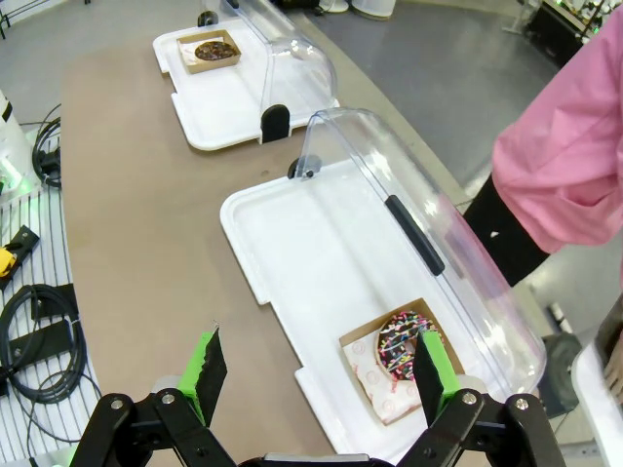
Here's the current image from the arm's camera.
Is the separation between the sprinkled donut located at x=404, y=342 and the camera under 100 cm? Yep.
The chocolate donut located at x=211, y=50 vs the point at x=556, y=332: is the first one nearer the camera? Yep.
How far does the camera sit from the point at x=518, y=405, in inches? 3 in.
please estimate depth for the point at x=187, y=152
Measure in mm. 595 mm.
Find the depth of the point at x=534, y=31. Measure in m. 3.47 m.
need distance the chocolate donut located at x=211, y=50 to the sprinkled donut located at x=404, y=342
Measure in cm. 73 cm.
